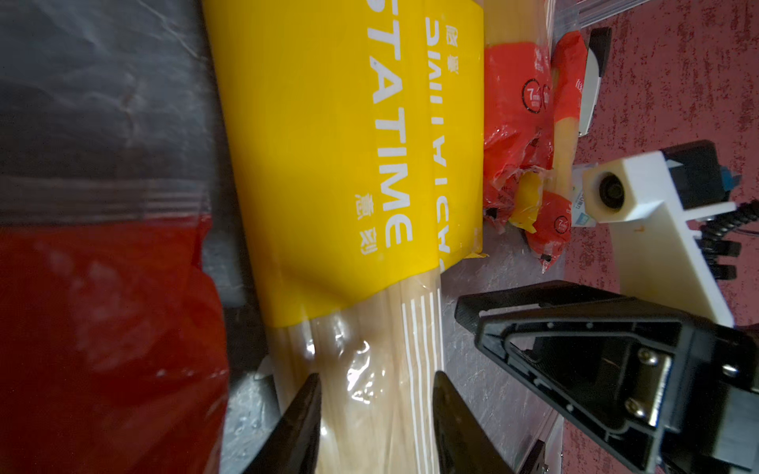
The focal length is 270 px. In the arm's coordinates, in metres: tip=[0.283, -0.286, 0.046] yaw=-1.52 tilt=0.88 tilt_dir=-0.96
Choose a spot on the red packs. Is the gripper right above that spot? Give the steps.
Red packs: pixel (513, 94)
Spot straight below the gripper: (346, 373)
Offset right in the picture ≈ 0.122 m
Offset up in the picture ≈ 0.133 m
Picture right, in the arm's axes = (cos(yaw), sin(yaw)) = (cos(-1.52), sin(-1.52)) = (0.051, -0.999)
Picture up, in the arm's axes = (-sin(yaw), cos(yaw)) = (0.999, 0.051)
Move = offset right × picture right + offset up × picture up = 0.122 × (0.051, -0.999) + 0.133 × (0.999, 0.051) = (0.139, -0.115) m
New position = tip + move = (0.283, -0.286) + (0.139, -0.115) = (0.422, -0.401) m
Distance to move = √(0.139² + (-0.115)²) = 0.180 m
Lined up (within 0.02 m)? 0.180 ≥ 0.02, so no
